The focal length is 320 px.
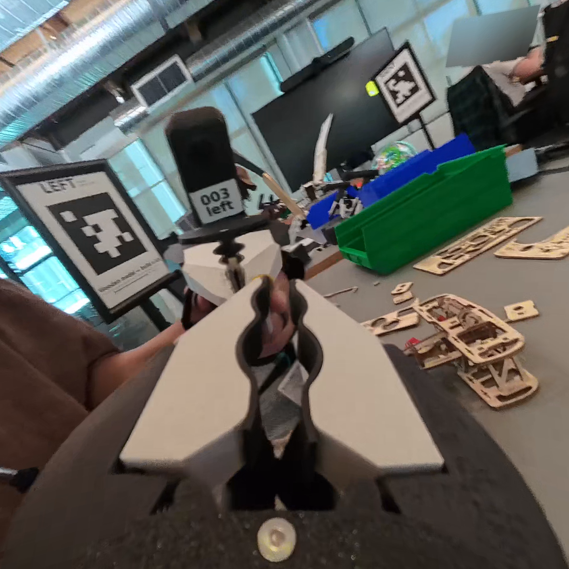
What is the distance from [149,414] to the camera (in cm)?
7.1

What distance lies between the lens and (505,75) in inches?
97.76

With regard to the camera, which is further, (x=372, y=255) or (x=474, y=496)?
(x=372, y=255)

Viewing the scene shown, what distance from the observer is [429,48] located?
5163 mm

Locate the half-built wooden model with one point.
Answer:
(469, 347)

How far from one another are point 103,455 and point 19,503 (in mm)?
264

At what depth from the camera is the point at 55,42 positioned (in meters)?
2.94

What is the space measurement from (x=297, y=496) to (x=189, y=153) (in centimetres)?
27.9

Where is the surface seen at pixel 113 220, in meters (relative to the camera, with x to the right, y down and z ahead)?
(-0.378, -0.135, 0.734)

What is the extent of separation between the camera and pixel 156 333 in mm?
4449

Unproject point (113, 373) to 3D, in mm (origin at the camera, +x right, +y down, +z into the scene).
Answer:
(-202, 108, 374)

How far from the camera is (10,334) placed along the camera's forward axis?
1.053 feet

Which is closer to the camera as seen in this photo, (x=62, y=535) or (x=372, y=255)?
(x=62, y=535)

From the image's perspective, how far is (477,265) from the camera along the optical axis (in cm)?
46.3

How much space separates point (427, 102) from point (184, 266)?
1.98m

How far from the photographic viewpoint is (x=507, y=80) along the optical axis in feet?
8.11

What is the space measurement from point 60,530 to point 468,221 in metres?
0.69

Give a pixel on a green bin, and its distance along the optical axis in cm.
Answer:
[428, 217], 59.7 cm
